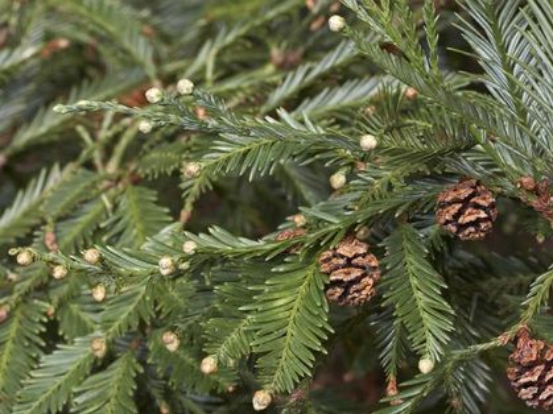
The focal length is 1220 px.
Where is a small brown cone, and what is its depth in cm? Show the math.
Pixel: (350, 272)
Edges: (347, 237), (354, 305)
Size in pixels = √((354 - 347)² + (305 - 237)²) = 68 px
Real size ≈ 2.0 cm
Depth = focal length × real size / size in pixels = 1220 × 2.0 / 68 = 35.9 cm
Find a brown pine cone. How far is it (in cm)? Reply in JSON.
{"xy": [539, 372], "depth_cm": 34.9}
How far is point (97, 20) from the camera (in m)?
0.524
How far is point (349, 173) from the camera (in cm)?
38.4
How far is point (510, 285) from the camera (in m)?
0.424
